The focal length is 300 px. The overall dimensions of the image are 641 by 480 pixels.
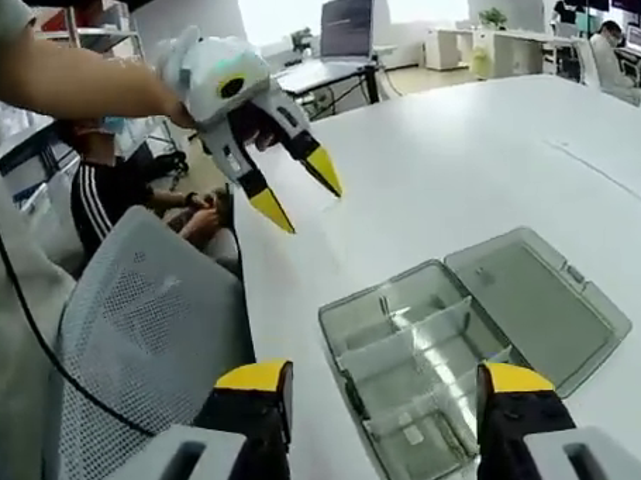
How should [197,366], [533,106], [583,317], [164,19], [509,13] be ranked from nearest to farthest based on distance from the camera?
[583,317] < [197,366] < [533,106] < [164,19] < [509,13]

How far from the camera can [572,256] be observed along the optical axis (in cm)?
23.9

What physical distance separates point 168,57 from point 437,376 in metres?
0.34

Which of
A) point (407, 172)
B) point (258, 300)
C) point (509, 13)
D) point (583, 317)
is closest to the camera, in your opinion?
point (583, 317)

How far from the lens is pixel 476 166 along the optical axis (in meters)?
0.41

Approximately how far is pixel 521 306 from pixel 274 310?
0.809ft

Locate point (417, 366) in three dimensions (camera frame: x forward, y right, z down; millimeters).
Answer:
(224, 78, 107)

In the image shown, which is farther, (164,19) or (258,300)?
(164,19)

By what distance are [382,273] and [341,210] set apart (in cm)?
13.7

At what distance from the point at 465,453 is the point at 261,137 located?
0.33 m

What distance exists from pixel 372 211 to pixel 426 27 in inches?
177.95

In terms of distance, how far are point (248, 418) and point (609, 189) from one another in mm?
516

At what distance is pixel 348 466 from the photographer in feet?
0.58

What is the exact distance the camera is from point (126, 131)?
2.53 metres

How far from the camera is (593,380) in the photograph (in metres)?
0.14

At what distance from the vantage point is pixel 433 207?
37.0 centimetres

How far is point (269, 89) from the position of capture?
0.25 m

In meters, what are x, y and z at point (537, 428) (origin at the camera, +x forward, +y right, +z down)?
(0.047, 0.050, 0.048)

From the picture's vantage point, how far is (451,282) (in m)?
0.24

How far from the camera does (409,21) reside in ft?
10.89

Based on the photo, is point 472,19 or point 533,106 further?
point 472,19

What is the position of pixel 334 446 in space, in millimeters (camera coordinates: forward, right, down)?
(194, 4, 163)

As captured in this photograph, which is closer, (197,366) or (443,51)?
(197,366)
